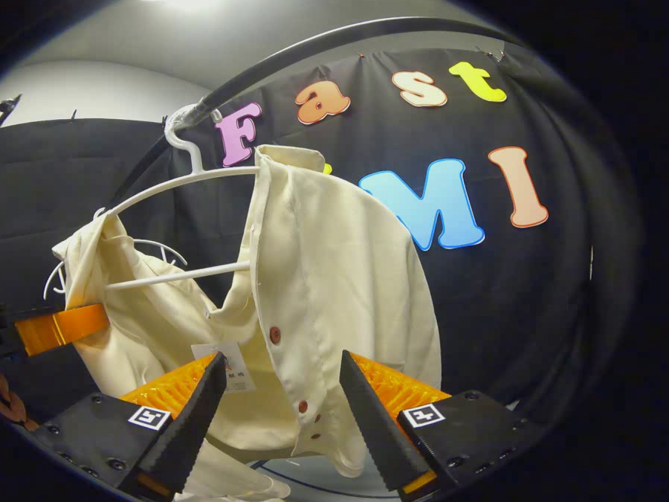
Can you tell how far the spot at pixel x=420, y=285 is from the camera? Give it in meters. The spot at pixel x=420, y=285 sits about 0.262 meters away.
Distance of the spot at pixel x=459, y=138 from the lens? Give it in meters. It's about 0.668 meters away.
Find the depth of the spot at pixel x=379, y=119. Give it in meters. Its depth is about 0.735 meters.
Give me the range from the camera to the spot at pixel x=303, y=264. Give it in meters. The spot at pixel x=303, y=264 sits about 0.206 meters away.
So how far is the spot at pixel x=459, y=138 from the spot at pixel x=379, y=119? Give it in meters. Looks like 0.298 meters.
